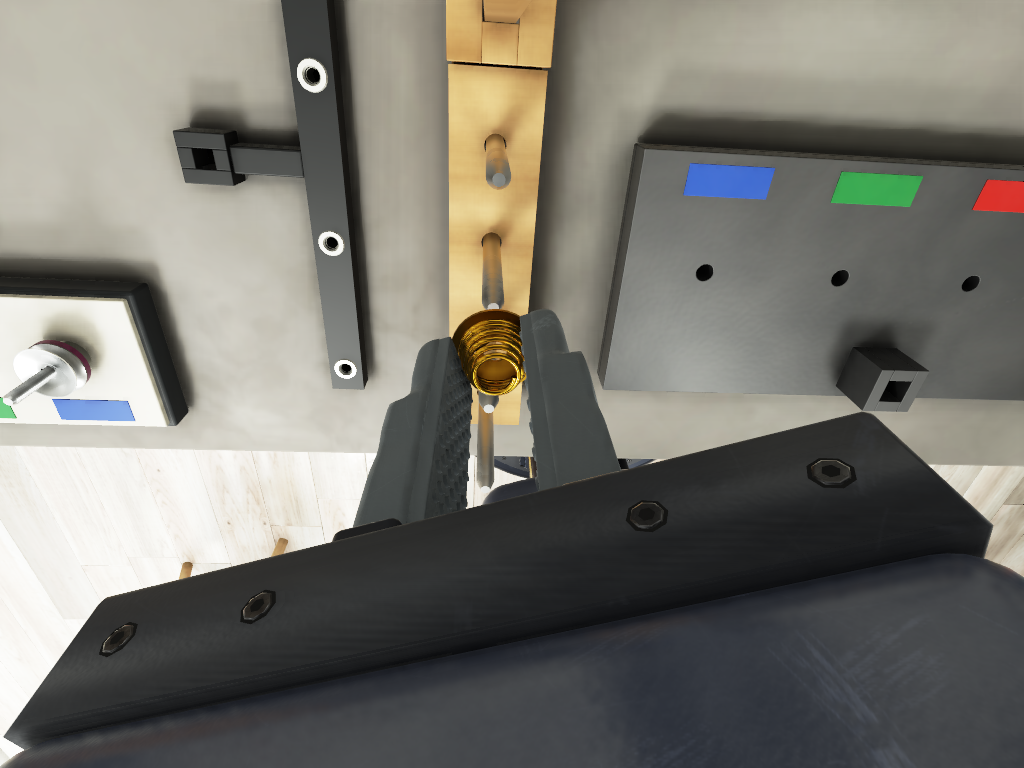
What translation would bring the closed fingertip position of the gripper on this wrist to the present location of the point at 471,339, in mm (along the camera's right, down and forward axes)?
(-6, -4, -8)

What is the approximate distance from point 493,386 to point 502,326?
1.9 cm

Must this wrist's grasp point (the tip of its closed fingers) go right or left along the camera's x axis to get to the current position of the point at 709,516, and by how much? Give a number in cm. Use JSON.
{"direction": "right", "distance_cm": 2.7}

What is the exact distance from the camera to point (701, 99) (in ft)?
0.797

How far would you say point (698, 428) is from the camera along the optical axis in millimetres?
344

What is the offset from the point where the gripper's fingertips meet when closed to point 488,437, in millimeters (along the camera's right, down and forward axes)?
(-6, 35, 93)

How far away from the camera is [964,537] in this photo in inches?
1.91

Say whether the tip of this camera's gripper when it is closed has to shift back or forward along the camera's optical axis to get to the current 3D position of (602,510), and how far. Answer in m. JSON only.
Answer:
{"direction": "back", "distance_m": 0.093}

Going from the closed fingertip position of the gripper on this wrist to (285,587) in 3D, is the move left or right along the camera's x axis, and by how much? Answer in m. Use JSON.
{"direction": "left", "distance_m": 0.025}

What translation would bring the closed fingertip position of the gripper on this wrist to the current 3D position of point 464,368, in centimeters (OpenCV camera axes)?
(-0.9, 0.5, -0.7)

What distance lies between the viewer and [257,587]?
7.0 cm

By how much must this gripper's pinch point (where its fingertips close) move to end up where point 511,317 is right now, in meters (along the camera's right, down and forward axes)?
(0.005, -0.010, -0.005)

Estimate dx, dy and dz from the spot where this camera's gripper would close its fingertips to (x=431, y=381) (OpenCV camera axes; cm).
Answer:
(-1.5, 0.8, -2.5)

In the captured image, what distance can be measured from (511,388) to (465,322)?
0.94 inches

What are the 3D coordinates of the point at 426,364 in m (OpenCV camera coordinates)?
(-0.023, -0.005, 0.139)

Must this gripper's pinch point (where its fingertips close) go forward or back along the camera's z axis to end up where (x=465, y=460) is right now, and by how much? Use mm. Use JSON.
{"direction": "back", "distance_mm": 29}

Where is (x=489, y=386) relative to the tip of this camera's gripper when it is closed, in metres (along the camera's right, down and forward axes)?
(-0.002, 0.010, 0.000)

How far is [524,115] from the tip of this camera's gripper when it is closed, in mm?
122

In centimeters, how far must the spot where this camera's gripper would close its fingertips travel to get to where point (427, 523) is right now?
9.0

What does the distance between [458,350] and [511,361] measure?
20 millimetres
